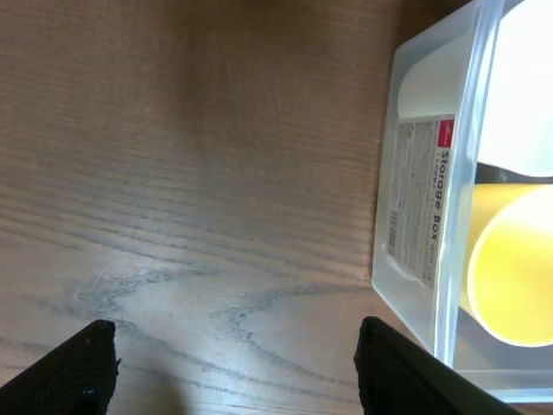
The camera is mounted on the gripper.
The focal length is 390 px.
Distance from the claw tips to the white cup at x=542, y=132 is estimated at 18 centimetres.
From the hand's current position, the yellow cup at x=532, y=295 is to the right.
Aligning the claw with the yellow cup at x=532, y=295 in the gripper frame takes 16 centimetres to the right and 6 centimetres down.
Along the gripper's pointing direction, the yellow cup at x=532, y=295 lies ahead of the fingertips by 9 centimetres.
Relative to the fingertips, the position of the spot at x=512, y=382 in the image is lower.
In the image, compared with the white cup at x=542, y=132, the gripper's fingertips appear lower.
